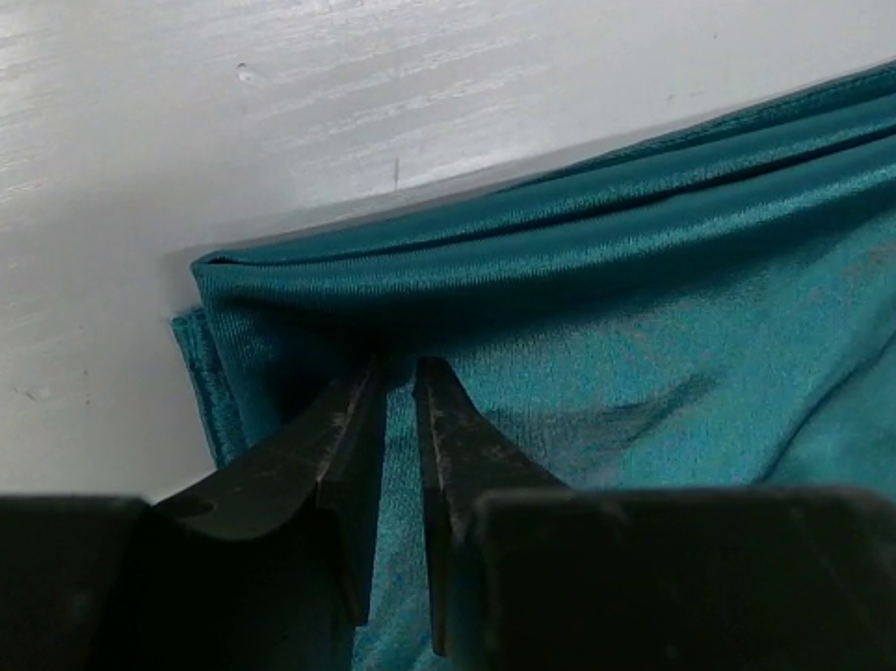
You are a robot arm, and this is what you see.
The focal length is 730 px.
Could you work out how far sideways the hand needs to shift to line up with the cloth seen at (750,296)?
Maybe 91 mm to the right.

